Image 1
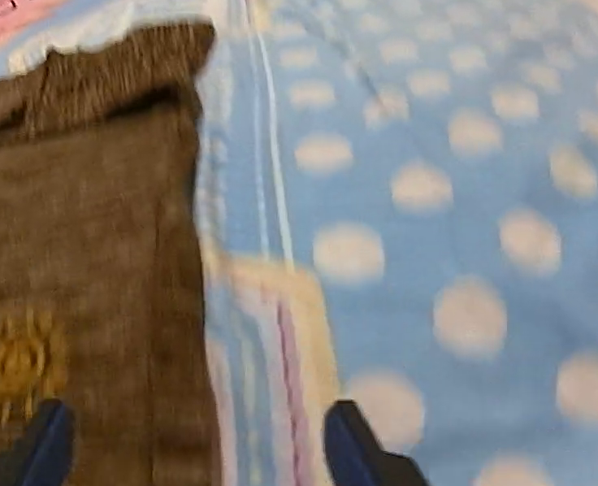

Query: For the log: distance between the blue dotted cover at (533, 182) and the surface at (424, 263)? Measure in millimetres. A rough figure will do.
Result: About 75 mm
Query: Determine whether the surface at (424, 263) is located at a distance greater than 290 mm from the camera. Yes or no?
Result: No
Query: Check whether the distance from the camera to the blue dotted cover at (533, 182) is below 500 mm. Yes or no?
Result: Yes
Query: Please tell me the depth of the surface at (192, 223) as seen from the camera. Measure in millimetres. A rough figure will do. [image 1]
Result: About 228 mm
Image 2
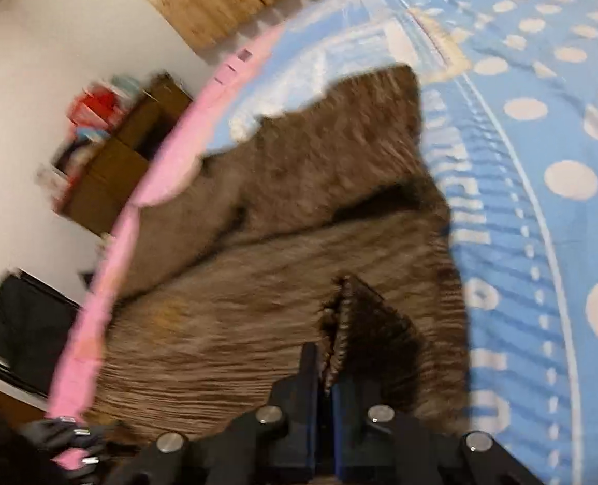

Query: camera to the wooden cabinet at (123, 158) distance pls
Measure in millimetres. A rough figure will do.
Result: About 1541 mm
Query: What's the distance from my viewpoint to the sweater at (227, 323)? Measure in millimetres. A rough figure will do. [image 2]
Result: About 198 mm
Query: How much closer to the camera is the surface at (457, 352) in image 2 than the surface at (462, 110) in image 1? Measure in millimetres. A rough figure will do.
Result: 170 mm
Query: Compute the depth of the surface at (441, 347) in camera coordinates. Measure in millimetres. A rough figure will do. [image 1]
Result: About 181 mm
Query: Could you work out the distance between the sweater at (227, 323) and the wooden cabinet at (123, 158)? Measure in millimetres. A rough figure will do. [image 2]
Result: About 1726 mm
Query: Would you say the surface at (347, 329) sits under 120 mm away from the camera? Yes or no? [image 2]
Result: Yes
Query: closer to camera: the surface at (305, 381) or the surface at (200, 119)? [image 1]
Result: The surface at (305, 381)
